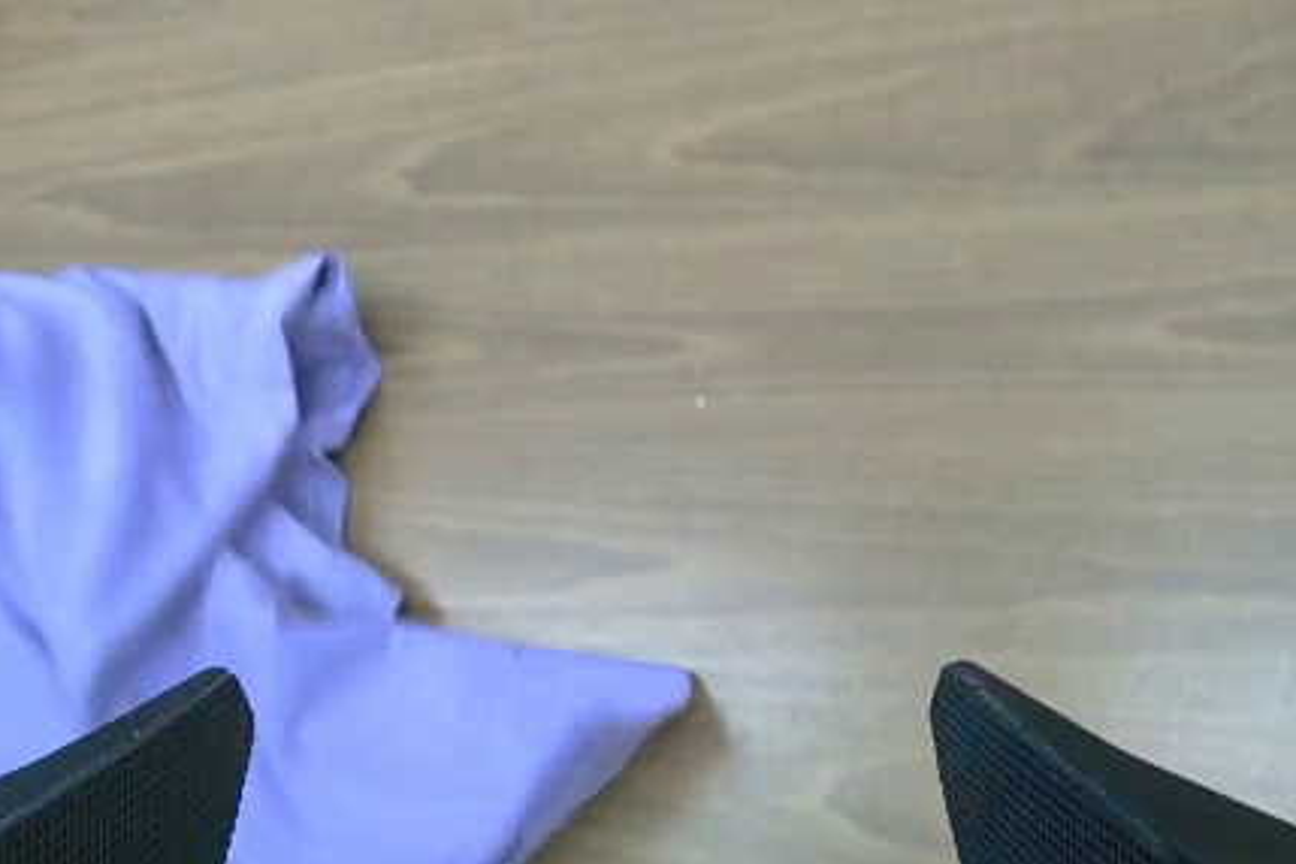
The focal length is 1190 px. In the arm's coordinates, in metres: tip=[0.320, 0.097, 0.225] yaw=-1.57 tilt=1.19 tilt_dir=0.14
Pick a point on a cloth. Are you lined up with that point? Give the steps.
Cloth: at (116, 490)
Where the gripper would land if lowered straight down: (864, 802)
Gap right in the image ≈ -0.249 m
Gap up in the image ≈ 0.114 m
Image right, in the arm's axes = (cos(yaw), sin(yaw)) = (cos(-1.57), sin(-1.57)) = (0.001, -1.000)
Image up, in the arm's axes = (-sin(yaw), cos(yaw)) = (1.000, 0.001)
Move = gap right · image right + gap up · image up = -0.249 · (0.001, -1.000) + 0.114 · (1.000, 0.001) = (0.114, 0.249) m
Goal = tip + move = (0.320, 0.097) + (0.114, 0.249) = (0.434, 0.346) m
Distance to move = √(0.114² + 0.249²) = 0.274 m
Lined up (within 0.02 m)? 0.274 ≥ 0.02, so no
